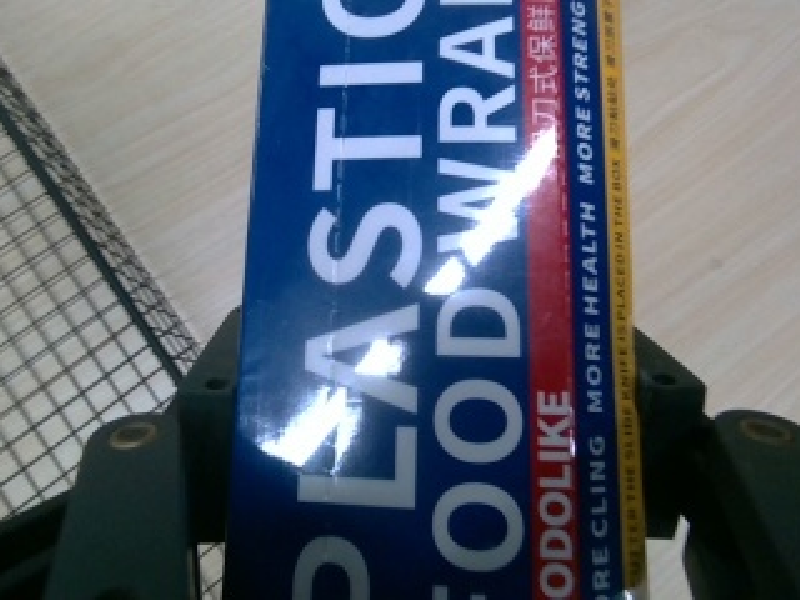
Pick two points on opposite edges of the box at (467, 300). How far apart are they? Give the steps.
Real size: about 5.2 cm
Endpoints: (243, 300), (628, 300)
Size in pixels = 628 - 243 = 385 px
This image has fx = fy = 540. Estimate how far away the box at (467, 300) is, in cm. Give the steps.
Depth = focal length * real size / size in pixels = 540 * 5.2 / 385 = 7.3 cm
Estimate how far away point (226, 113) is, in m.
0.275
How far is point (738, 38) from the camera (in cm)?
29.4
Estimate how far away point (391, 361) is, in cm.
7.2
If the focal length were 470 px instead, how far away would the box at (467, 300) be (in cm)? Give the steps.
Depth = focal length * real size / size in pixels = 470 * 5.2 / 385 = 6.3 cm
